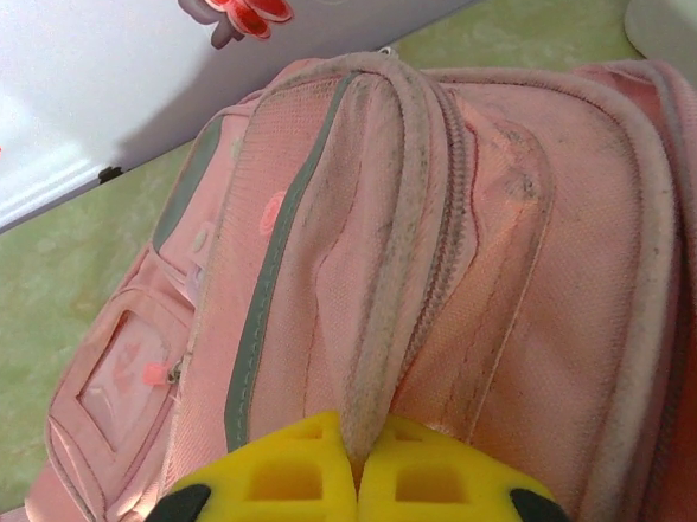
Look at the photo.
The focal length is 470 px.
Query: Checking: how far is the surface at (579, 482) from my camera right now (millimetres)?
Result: 81 mm
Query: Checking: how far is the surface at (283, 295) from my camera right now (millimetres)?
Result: 107 mm
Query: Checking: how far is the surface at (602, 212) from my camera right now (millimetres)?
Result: 90 mm
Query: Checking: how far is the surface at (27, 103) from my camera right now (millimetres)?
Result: 373 mm
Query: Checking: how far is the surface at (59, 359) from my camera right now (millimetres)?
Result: 398 mm
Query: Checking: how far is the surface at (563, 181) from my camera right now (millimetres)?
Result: 95 mm
